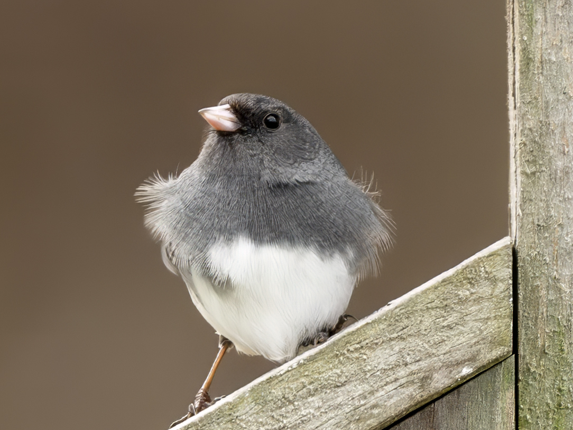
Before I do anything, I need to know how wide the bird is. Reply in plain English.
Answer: 6.3 cm
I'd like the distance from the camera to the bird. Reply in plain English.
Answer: 29.0 cm from the camera.
